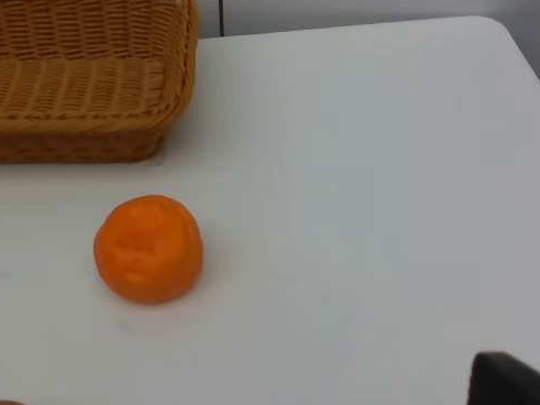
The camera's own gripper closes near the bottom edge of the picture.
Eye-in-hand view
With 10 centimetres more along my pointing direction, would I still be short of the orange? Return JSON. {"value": true}
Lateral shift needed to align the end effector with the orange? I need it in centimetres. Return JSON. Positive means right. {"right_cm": -3.4}
